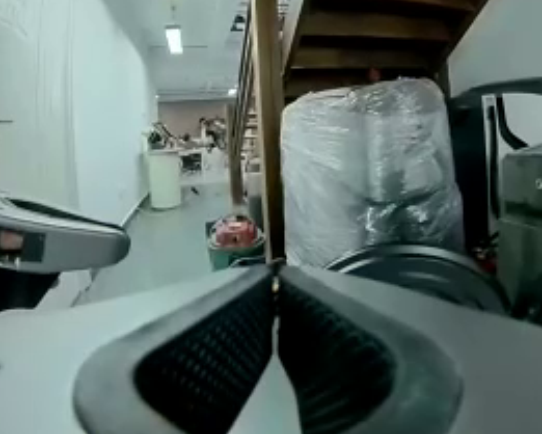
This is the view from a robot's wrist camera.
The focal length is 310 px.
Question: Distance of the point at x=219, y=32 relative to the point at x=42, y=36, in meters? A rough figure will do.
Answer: 2.65 m

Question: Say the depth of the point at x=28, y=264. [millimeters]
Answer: 170 mm

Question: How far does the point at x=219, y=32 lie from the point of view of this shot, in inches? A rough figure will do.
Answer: 132 in

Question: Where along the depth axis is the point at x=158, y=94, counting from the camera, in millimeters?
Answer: 4002 mm

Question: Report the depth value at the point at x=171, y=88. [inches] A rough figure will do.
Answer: 158 in

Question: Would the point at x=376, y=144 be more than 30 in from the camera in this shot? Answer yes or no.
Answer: Yes

